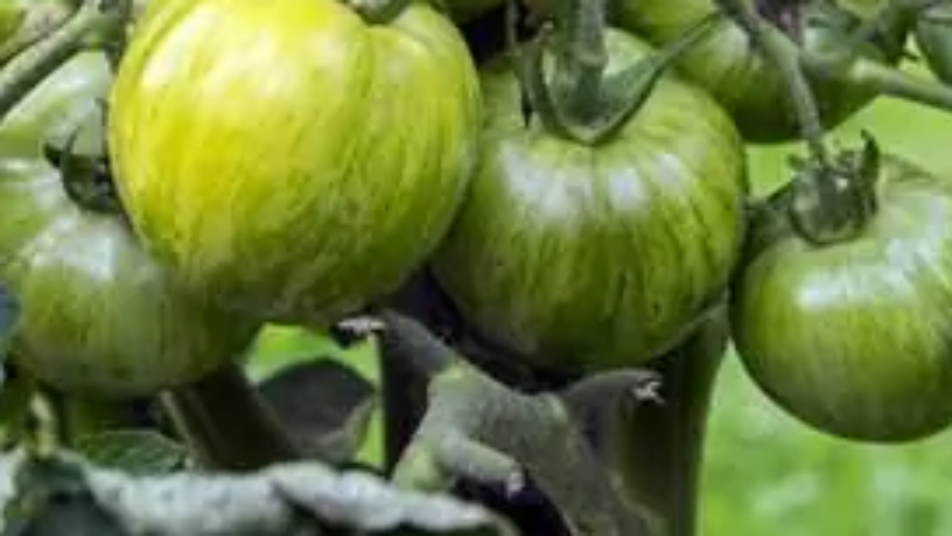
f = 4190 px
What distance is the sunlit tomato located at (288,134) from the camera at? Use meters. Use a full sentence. In this image, the depth of the sunlit tomato located at (288,134) is roughly 0.687 m.
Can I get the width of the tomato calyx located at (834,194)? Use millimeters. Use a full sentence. For the tomato calyx located at (834,194), the width is 22 mm.
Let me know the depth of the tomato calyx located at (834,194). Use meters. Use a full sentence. Seen from the camera, the tomato calyx located at (834,194) lies at a depth of 0.779 m.
